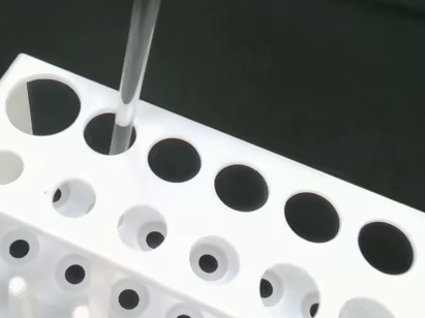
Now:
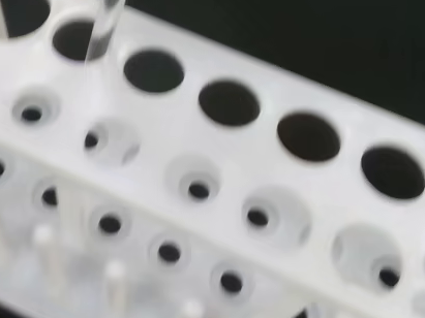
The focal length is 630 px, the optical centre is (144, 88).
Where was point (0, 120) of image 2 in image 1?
[41, 210]
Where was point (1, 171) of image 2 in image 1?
[27, 250]
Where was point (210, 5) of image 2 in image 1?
[211, 90]
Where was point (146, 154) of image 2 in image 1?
[171, 237]
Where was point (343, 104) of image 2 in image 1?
[340, 188]
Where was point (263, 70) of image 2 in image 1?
[268, 158]
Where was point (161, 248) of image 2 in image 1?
out of view
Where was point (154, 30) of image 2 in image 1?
[171, 124]
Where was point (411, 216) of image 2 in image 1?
[404, 288]
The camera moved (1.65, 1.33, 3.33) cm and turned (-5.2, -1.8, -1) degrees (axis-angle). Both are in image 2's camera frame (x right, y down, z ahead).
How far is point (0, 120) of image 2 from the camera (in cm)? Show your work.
Match in image 1: (41, 210)
Lens distortion: small
With the camera's turn undone = (41, 210) rotated by (5.2, 1.8, 1) degrees = (61, 150)
Shift in x = 61 - 0 = 61 px
Pixels from centre = 61 - 144 = -83 px
Depth = (focal length * move right - pixels from centre * move ahead) / shift = (630 * 1.65 - (-83) * 3.33) / 61 = (1039.5 - (-276.39)) / 61 = 1315.89 / 61 = 21.6 cm
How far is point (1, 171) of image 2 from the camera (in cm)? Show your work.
Match in image 1: (27, 250)
Lens distortion: small
With the camera's turn undone = (27, 250) rotated by (5.2, 1.8, 1) degrees = (47, 188)
Shift in x = 47 - 1 = 46 px
Pixels from centre = 47 - 144 = -97 px
Depth = (focal length * move right - pixels from centre * move ahead) / shift = (630 * 1.65 - (-97) * 3.33) / 46 = (1039.5 - (-323.01)) / 46 = 1362.51 / 46 = 29.6 cm
